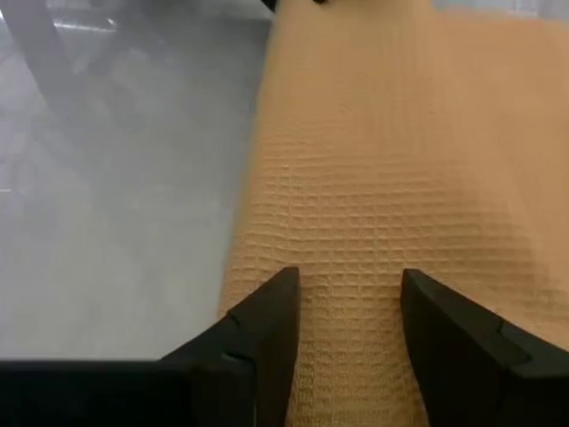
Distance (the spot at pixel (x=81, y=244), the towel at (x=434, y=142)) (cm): 14
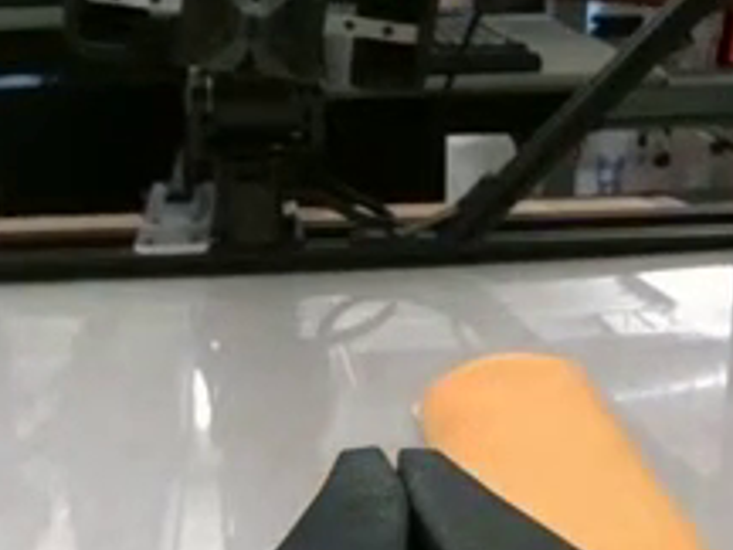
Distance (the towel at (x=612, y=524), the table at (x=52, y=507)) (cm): 25
